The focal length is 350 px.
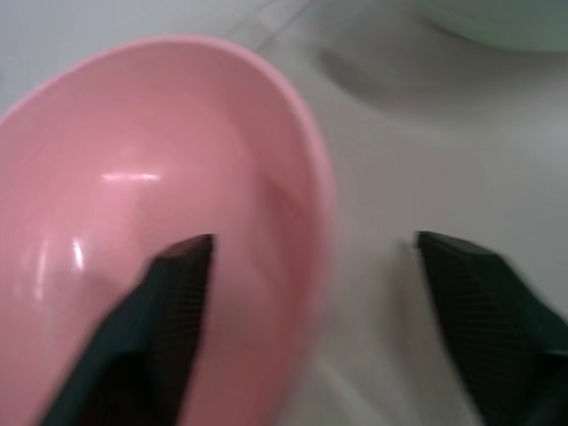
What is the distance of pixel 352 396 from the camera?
0.099 m

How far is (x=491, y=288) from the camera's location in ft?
0.225

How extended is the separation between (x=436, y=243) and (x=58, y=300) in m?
0.144

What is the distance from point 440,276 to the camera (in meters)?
0.088

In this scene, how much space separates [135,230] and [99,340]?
93 millimetres

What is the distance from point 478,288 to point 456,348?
0.71 inches

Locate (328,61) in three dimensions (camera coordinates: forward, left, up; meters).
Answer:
(0.163, -0.021, 0.071)

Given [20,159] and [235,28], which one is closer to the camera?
[20,159]

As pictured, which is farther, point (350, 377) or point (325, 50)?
point (325, 50)

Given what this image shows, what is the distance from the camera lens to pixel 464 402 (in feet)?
0.295

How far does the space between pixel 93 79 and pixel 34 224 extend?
6.4 cm

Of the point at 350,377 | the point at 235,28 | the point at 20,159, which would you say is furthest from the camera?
the point at 235,28

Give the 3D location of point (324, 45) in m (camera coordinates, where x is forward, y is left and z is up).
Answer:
(0.169, -0.020, 0.081)

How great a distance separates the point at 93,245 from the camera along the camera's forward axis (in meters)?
0.151

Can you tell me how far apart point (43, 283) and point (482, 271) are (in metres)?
0.157

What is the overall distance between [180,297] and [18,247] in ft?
0.353

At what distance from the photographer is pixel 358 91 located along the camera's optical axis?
0.148m

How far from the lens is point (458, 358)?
0.260ft

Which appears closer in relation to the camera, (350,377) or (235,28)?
(350,377)

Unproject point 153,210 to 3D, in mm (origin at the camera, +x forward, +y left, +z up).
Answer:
(152, 56, 1)

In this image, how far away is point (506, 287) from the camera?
2.69 inches

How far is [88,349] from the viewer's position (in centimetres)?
6.4

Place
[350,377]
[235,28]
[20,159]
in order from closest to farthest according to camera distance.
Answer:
[350,377] < [20,159] < [235,28]
